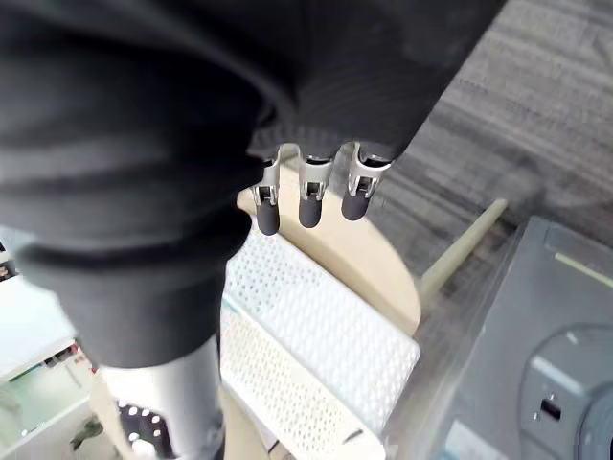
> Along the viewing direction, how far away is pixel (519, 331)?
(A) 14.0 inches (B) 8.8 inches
(A)
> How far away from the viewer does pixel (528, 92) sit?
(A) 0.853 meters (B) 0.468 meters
(B)
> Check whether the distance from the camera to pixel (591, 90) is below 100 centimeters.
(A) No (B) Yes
(B)
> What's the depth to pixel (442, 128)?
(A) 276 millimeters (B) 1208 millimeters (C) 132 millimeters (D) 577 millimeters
(D)
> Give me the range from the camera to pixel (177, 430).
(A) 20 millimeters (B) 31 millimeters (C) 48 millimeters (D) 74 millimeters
(D)
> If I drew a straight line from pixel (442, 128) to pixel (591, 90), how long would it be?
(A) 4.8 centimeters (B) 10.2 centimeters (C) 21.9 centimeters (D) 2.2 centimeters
(C)
